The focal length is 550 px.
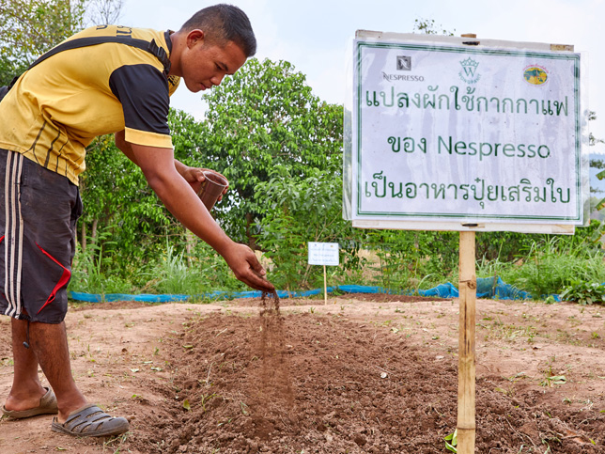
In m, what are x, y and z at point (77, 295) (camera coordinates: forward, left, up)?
(7.20, 2.93, -0.89)

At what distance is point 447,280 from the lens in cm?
782

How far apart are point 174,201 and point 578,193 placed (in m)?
1.44

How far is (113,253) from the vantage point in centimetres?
903

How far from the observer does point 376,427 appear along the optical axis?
86.4 inches

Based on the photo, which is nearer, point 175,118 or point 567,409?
point 567,409

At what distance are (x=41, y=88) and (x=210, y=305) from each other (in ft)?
13.8

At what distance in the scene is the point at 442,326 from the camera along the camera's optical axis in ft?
13.7

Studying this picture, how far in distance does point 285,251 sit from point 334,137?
8.48m

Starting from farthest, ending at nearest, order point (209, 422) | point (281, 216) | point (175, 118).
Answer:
1. point (175, 118)
2. point (281, 216)
3. point (209, 422)

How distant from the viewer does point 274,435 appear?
2134 mm

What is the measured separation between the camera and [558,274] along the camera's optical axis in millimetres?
6656

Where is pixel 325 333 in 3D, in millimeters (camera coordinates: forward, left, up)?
(3715, -156, -718)

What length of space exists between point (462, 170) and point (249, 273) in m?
0.83

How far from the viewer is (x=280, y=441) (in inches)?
81.2

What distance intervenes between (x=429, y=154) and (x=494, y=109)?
0.30m

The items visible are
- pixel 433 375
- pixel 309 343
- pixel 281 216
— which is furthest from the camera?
pixel 281 216

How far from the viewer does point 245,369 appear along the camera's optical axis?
2.94m

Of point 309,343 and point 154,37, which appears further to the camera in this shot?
point 309,343

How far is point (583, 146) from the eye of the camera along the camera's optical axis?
2.01m

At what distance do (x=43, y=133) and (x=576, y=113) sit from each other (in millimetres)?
1915

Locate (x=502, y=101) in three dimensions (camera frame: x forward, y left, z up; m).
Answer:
(1.96, -0.71, 0.45)

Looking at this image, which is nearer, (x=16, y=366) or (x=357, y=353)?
(x=16, y=366)
